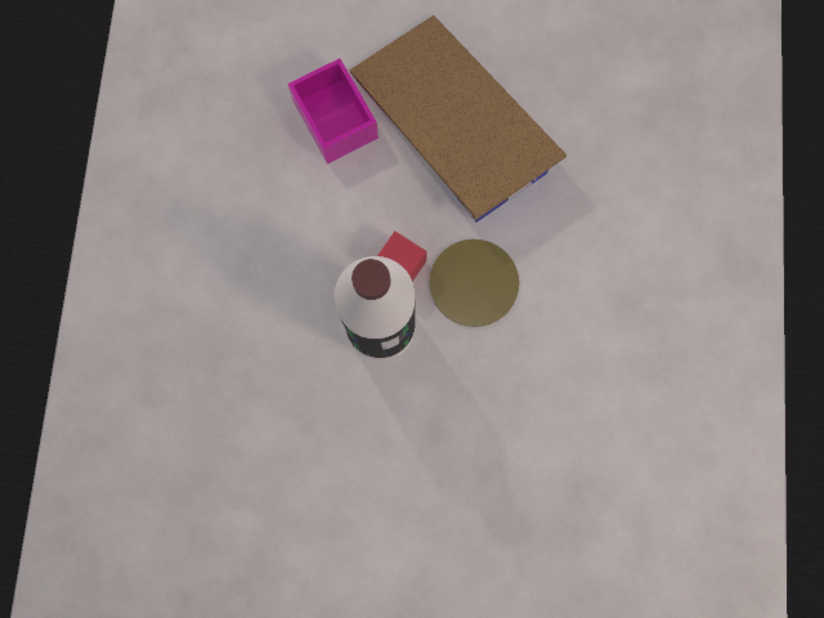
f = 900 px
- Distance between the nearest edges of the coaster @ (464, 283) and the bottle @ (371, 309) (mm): 24
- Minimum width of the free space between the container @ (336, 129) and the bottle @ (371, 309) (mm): 145
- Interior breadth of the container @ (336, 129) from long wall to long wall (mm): 50
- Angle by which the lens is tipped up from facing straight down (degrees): 13
